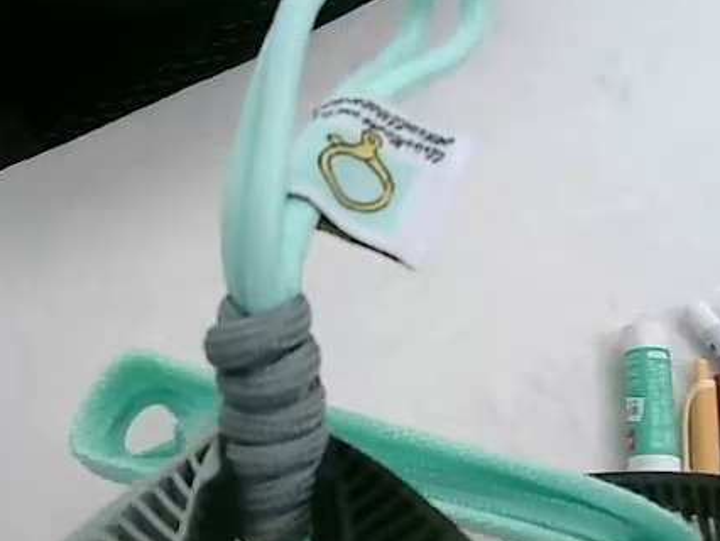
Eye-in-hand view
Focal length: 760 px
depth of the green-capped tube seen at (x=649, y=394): 14 inches.
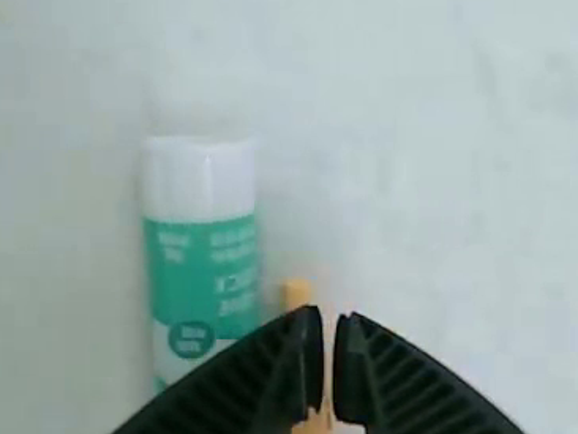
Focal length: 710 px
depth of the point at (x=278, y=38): 6 inches.
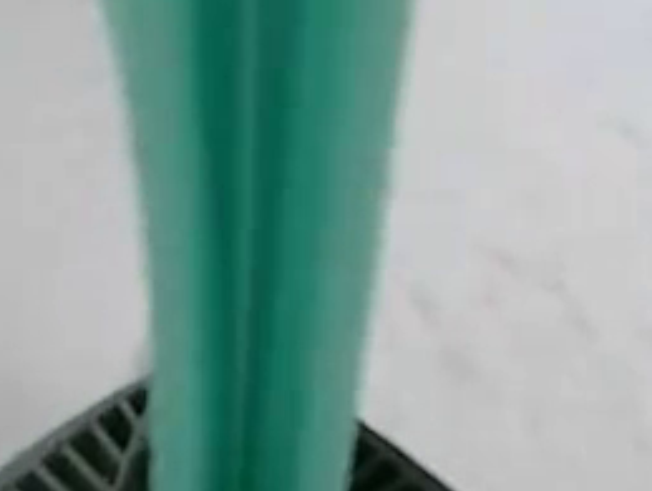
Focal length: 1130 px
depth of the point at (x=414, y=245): 11 inches.
